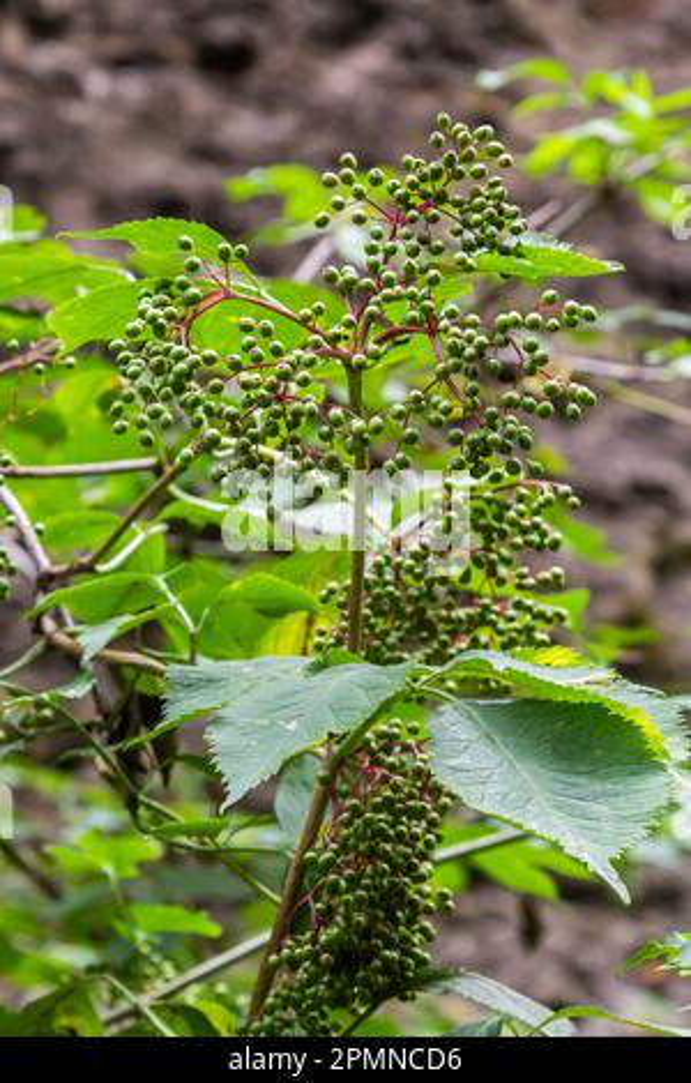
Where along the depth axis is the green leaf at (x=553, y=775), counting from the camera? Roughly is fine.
Roughly 28 in.
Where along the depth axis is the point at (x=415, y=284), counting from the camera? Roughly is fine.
Roughly 31 in.
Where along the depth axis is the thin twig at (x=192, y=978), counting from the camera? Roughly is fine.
Roughly 40 in.
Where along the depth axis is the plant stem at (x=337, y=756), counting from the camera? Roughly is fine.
Roughly 30 in.
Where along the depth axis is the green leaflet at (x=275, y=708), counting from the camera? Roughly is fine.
Roughly 29 in.
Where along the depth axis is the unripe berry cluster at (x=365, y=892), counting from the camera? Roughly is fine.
Roughly 30 in.
